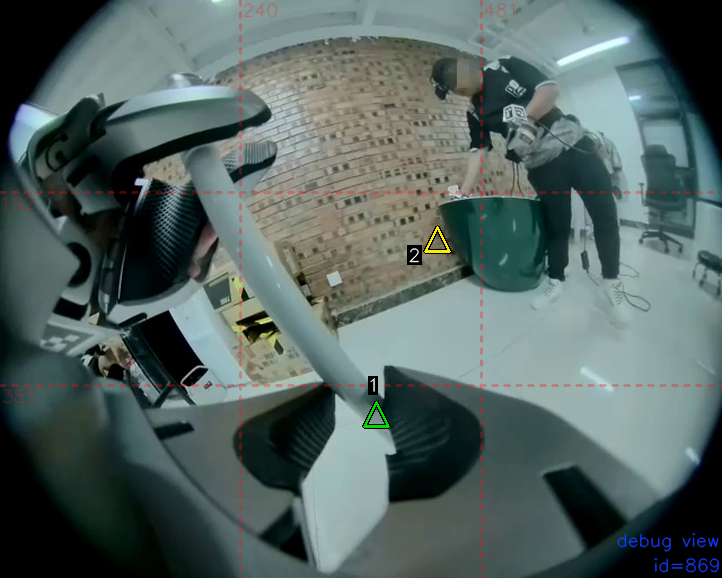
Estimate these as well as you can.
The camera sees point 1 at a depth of 9.6 cm.
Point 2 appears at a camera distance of 126.9 cm.
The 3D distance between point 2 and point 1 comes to 140.3 cm.
